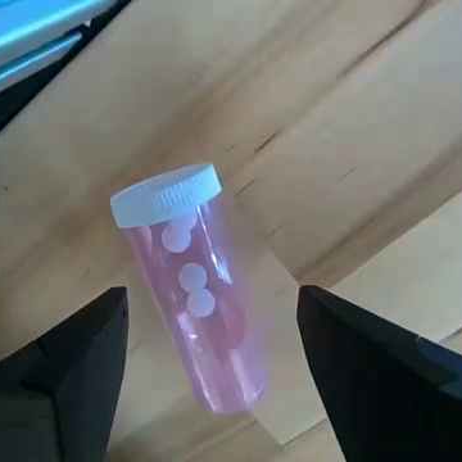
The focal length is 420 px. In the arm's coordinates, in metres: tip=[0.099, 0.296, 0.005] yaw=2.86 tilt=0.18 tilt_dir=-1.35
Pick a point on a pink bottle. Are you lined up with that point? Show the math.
Pink bottle: at (191, 302)
Where the gripper would land: (220, 287)
Offset right in the picture: about -0.007 m
Offset up in the picture: about -0.003 m
Picture right, in the arm's axes = (cos(yaw), sin(yaw)) = (cos(2.86), sin(2.86)) = (-0.961, 0.278)
Picture up, in the arm's axes = (-sin(yaw), cos(yaw)) = (-0.278, -0.961)
Move = offset right * picture right + offset up * picture up = -0.007 * (-0.961, 0.278) + (-0.003) * (-0.278, -0.961) = (0.008, 0.001) m
Target = tip + move = (0.099, 0.296) + (0.008, 0.001) = (0.107, 0.297) m
Length of the move = sqrt(0.008^2 + 0.001^2) = 0.008 m
Lined up (within 0.02 m)? 0.008 < 0.02, so yes
